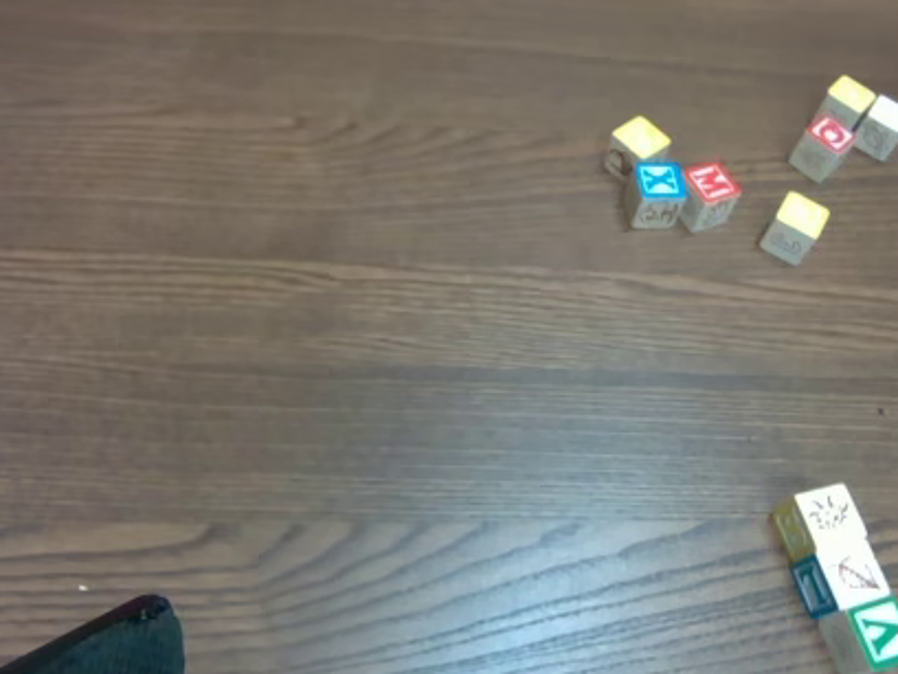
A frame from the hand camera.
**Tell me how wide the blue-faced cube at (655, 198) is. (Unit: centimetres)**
around 3.8 centimetres

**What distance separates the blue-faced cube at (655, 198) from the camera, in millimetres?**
around 453 millimetres

